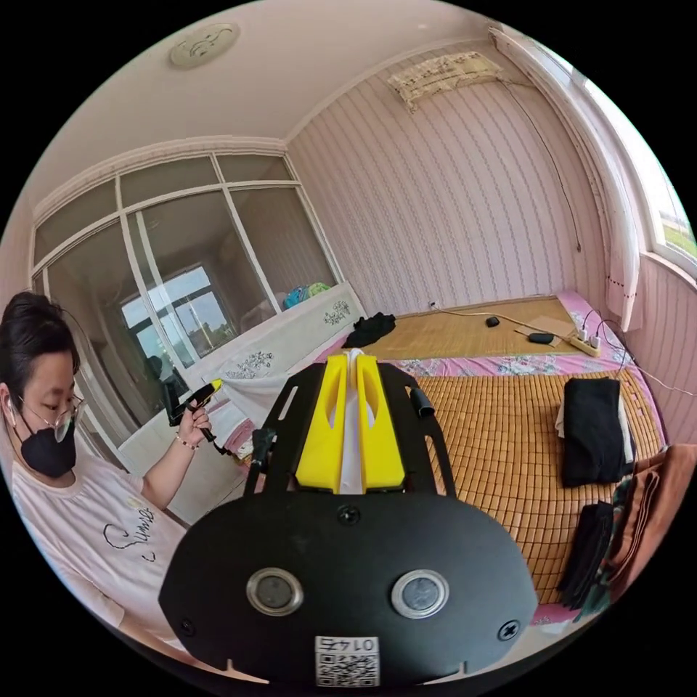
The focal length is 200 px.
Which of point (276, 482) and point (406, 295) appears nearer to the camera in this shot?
point (276, 482)

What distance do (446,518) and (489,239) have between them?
1.534 metres

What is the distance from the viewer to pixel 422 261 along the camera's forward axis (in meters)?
1.346

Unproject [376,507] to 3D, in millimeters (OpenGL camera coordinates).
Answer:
(7, -40, -45)

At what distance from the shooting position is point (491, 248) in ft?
3.405

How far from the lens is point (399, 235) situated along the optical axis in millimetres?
1317

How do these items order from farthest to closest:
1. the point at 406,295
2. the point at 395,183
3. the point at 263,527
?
the point at 406,295, the point at 395,183, the point at 263,527

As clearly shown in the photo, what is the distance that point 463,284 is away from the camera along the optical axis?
4.199 feet

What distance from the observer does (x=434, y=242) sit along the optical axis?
1.223 meters

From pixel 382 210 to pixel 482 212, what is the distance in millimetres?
700

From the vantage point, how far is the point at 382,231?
1362mm

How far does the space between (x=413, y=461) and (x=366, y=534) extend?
1.20 inches

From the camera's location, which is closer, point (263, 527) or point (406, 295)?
point (263, 527)

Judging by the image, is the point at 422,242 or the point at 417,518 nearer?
the point at 417,518

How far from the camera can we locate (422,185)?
103.0 centimetres

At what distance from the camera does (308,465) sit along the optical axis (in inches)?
2.44

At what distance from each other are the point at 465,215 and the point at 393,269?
0.683 metres

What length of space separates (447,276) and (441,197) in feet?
1.836

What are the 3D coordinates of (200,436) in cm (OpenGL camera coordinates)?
(-38.5, -20.5, -41.5)

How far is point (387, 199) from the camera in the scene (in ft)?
3.932

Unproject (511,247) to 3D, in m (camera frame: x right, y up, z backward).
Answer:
(1.040, 0.698, -0.959)

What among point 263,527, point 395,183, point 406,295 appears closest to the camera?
point 263,527

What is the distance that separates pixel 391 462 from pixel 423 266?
156.7 centimetres
